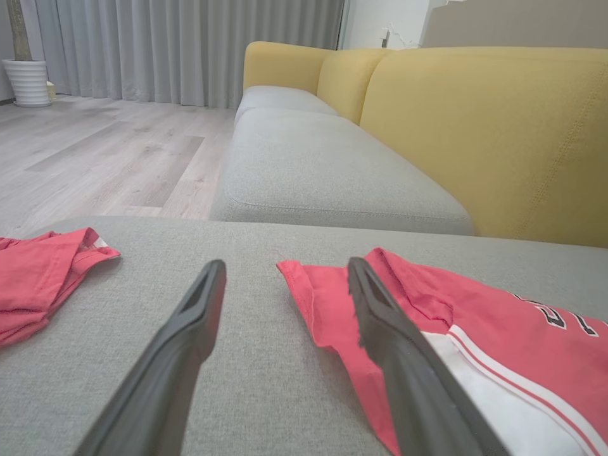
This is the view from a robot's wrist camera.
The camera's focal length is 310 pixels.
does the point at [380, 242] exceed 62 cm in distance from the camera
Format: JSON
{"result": false}
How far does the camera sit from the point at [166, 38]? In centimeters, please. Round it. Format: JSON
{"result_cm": 317}
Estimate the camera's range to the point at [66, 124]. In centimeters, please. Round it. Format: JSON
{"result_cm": 217}
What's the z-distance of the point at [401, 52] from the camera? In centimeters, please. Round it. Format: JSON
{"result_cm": 133}
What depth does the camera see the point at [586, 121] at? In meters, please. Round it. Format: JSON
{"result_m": 0.55}
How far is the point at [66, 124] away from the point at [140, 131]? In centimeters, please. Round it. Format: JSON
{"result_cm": 56}
